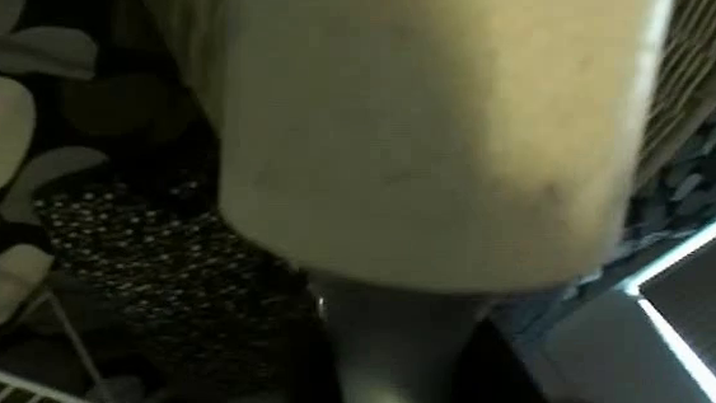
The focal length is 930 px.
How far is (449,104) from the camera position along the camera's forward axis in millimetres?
121

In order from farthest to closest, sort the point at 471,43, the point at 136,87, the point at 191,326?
1. the point at 191,326
2. the point at 136,87
3. the point at 471,43

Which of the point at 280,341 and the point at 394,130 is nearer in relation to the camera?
the point at 394,130

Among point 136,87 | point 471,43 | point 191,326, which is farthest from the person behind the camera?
point 191,326

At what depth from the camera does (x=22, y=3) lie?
0.56 metres

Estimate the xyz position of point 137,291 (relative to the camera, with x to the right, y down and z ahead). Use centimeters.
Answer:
(-17.1, 7.0, 70.8)

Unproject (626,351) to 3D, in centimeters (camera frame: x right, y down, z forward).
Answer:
(40.9, 23.6, 151.5)

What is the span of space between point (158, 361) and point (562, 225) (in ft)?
2.24

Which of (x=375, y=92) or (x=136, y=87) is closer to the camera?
(x=375, y=92)

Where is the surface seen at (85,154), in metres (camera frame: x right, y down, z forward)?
(-0.200, -0.035, 0.669)

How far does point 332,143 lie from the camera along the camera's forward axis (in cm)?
12.5

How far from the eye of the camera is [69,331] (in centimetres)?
78.3

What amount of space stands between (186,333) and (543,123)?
0.66 meters

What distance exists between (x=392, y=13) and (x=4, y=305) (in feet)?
2.29

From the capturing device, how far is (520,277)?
0.430 ft

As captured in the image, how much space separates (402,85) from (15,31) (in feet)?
1.67

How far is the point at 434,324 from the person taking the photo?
0.15 metres

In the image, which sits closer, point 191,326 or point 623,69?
point 623,69

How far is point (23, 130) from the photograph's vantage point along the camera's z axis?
2.045ft

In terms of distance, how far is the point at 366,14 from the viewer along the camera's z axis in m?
0.12

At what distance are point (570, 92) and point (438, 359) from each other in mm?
51

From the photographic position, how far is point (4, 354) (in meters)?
0.79

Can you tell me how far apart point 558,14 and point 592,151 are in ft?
0.07
